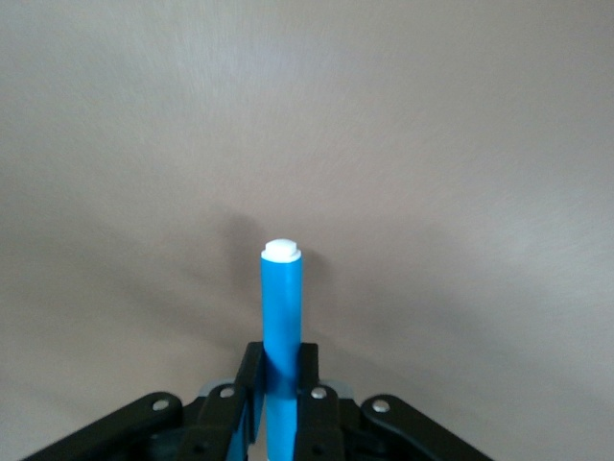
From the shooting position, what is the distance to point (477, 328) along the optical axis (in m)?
0.179

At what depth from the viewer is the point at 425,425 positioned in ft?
0.332

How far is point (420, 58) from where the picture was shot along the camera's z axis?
0.158 meters

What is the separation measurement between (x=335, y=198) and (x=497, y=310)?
95 millimetres

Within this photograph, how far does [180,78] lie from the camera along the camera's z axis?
0.161 meters

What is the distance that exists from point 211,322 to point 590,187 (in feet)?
0.612

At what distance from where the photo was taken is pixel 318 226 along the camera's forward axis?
0.171 meters

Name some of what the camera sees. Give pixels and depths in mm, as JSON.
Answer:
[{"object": "blue marker", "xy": [280, 307], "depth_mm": 134}]

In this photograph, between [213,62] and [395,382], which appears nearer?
[213,62]

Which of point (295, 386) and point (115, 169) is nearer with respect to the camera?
point (295, 386)

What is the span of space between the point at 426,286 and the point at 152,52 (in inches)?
6.37

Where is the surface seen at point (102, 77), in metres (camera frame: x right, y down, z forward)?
(-0.091, -0.068, 0.161)

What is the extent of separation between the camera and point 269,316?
0.137 meters

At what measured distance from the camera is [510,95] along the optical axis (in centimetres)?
16.0

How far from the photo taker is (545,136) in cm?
16.3

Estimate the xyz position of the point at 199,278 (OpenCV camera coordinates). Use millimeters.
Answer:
(-53, 22, 176)

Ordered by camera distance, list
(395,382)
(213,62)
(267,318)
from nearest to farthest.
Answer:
(267,318), (213,62), (395,382)

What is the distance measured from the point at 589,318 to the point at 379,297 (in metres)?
0.102
